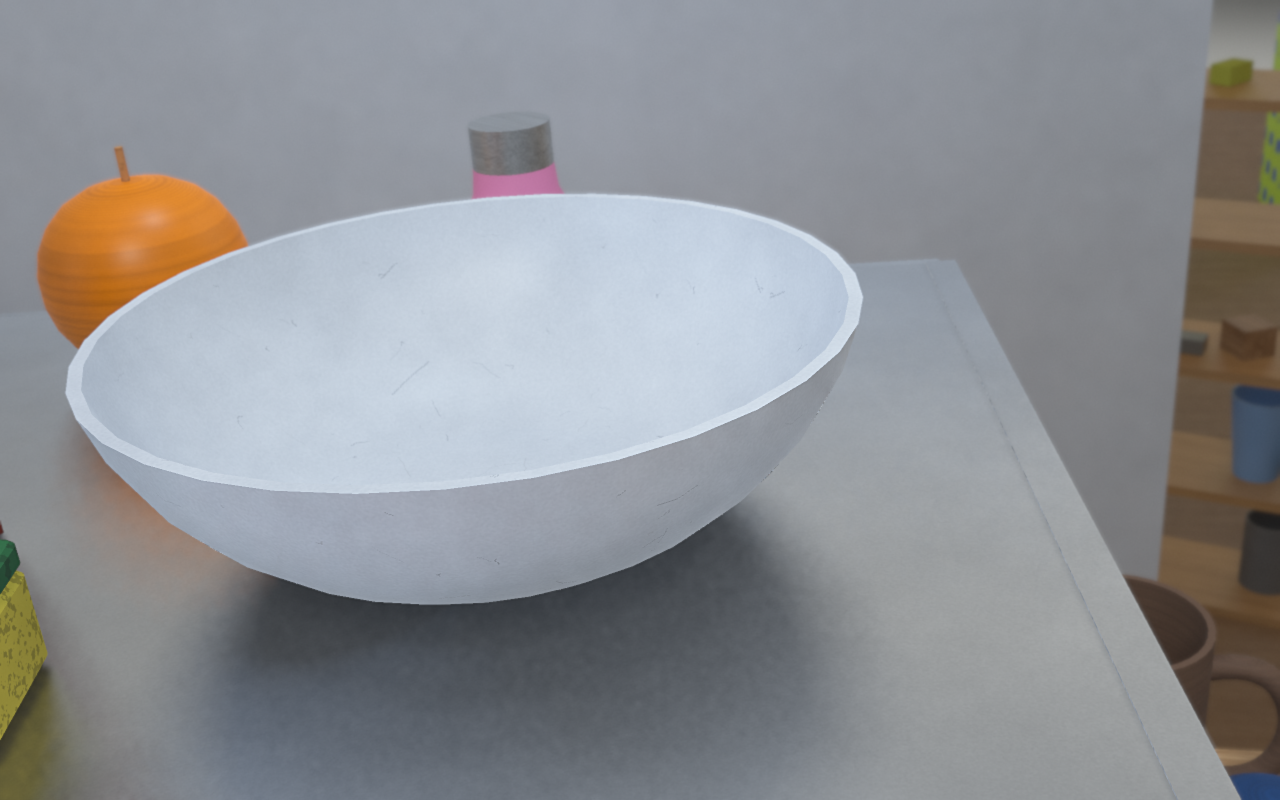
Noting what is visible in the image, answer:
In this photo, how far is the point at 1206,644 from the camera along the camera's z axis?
553mm

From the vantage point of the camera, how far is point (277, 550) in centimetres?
25.3

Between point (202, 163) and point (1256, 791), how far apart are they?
78.1 cm

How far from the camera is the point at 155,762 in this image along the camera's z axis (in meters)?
0.26

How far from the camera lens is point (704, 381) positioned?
1.162 ft

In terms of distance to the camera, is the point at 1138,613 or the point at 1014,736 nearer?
the point at 1014,736

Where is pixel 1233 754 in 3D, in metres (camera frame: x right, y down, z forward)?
(0.268, 0.160, 0.634)

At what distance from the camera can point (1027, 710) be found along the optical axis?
25.1cm

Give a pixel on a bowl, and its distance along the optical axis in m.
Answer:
(470, 389), 0.376 m

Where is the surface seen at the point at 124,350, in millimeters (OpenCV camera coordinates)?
(-117, -11, 320)

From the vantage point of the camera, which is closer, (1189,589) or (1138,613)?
(1138,613)

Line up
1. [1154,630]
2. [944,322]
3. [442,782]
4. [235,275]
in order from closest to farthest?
[442,782] → [235,275] → [944,322] → [1154,630]

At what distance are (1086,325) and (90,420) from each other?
30.29 inches

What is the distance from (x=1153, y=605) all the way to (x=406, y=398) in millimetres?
371

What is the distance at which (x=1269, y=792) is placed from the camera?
514mm

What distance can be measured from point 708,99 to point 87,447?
23.52 inches

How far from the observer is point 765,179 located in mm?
923

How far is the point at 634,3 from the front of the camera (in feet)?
2.92
